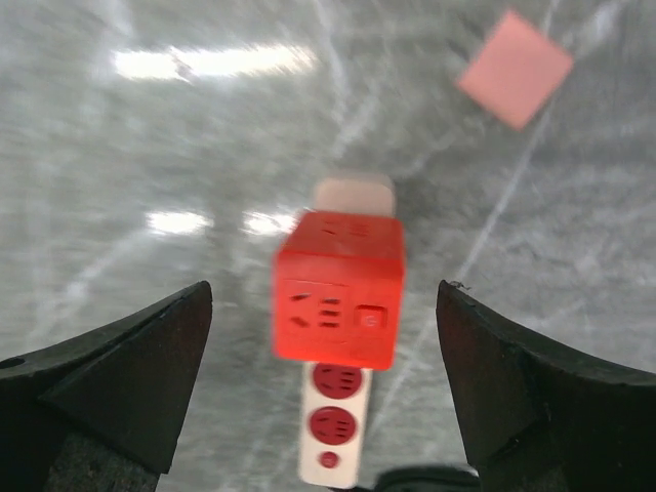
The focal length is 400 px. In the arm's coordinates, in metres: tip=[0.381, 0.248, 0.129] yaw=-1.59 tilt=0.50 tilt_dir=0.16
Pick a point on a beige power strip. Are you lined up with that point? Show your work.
Beige power strip: at (335, 390)
Spot straight below the gripper: (331, 257)
Gap right in the image ~ -0.005 m
Gap up in the image ~ -0.127 m
Image right, in the arm's axes = (cos(yaw), sin(yaw)) = (cos(-1.59), sin(-1.59)) = (-0.019, -1.000)
Image up, in the arm's axes = (-sin(yaw), cos(yaw)) = (1.000, -0.019)
Move = gap right * image right + gap up * image up = -0.005 * (-0.019, -1.000) + (-0.127) * (1.000, -0.019) = (-0.127, 0.007) m
New position = tip + move = (0.381, 0.248) + (-0.127, 0.007) = (0.254, 0.255) m
Distance to move = sqrt((-0.127)**2 + 0.007**2) = 0.127 m
Lined up (within 0.02 m)? 0.127 >= 0.02, so no
